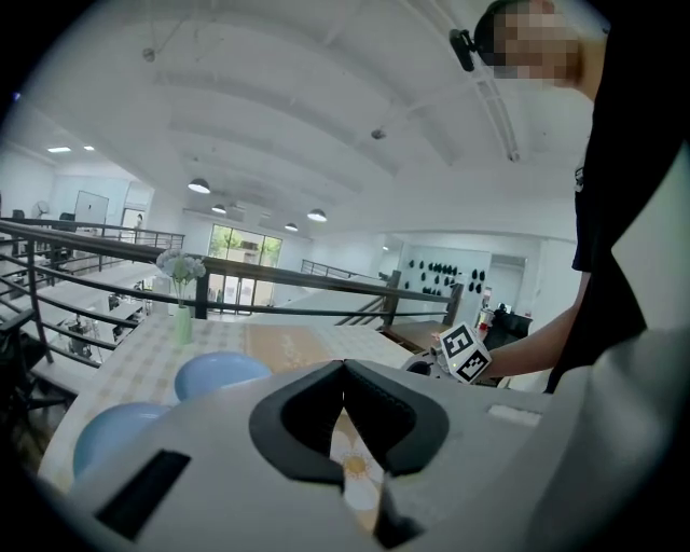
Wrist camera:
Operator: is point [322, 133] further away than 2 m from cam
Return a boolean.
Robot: True
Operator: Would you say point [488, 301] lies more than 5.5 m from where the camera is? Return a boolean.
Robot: False
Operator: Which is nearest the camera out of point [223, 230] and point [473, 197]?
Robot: Point [473, 197]
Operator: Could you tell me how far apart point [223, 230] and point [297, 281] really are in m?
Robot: Roughly 5.55 m
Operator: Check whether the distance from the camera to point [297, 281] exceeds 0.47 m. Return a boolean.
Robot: True
